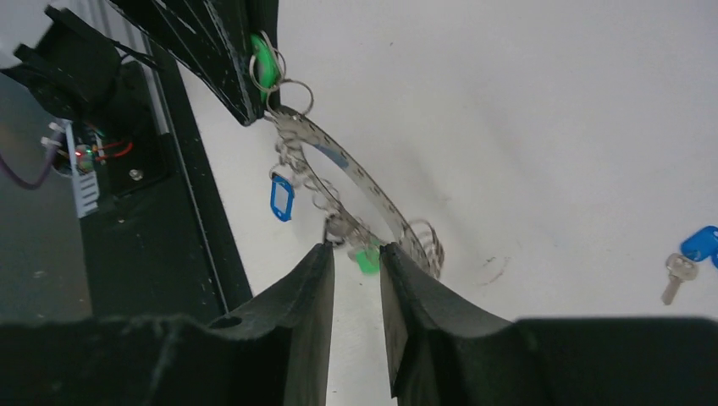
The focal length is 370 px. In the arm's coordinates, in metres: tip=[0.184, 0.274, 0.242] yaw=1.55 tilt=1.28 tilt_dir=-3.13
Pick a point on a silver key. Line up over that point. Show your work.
Silver key: pixel (682, 266)
Spot straight below the gripper: (380, 313)
Offset right in the image ≈ 0.293 m
Offset up in the image ≈ 0.039 m
Image right, in the arm's axes = (cos(yaw), sin(yaw)) = (cos(1.55), sin(1.55)) = (0.021, 1.000)
Image up, in the arm's axes = (-sin(yaw), cos(yaw)) = (-1.000, 0.021)
Move = offset right · image right + offset up · image up = 0.293 · (0.021, 1.000) + 0.039 · (-1.000, 0.021) = (-0.033, 0.294) m
Goal = tip + move = (0.184, 0.274) + (-0.033, 0.294) = (0.151, 0.568) m
Distance to move = √((-0.033)² + 0.294²) = 0.296 m
Lined up before moving (within 0.02 m)? 0.296 ≥ 0.02, so no
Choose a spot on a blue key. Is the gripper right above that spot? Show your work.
Blue key: pixel (698, 247)
Spot straight below the gripper: (380, 313)
Offset right in the image ≈ 0.313 m
Offset up in the image ≈ 0.058 m
Image right, in the arm's axes = (cos(yaw), sin(yaw)) = (cos(1.55), sin(1.55)) = (0.021, 1.000)
Image up, in the arm's axes = (-sin(yaw), cos(yaw)) = (-1.000, 0.021)
Move = offset right · image right + offset up · image up = 0.313 · (0.021, 1.000) + 0.058 · (-1.000, 0.021) = (-0.051, 0.314) m
Goal = tip + move = (0.184, 0.274) + (-0.051, 0.314) = (0.133, 0.588) m
Distance to move = √((-0.051)² + 0.314²) = 0.318 m
Lined up (within 0.02 m)? 0.318 ≥ 0.02, so no
